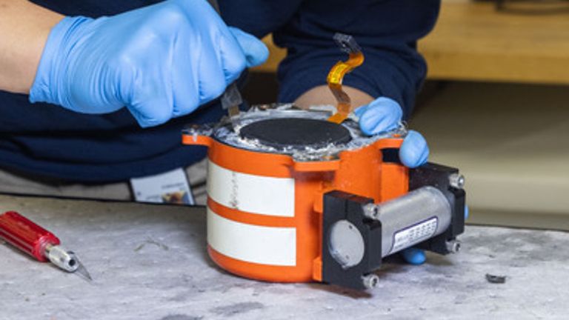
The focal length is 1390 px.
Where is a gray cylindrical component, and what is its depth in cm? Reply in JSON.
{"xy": [413, 218], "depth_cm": 99.5}
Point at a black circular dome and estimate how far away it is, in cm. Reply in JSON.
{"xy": [295, 132], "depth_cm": 101.2}
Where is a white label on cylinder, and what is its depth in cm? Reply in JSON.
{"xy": [252, 241], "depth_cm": 99.6}
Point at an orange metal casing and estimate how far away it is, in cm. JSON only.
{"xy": [307, 197], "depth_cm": 98.3}
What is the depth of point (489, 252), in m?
1.077
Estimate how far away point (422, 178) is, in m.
1.036
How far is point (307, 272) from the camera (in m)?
1.001
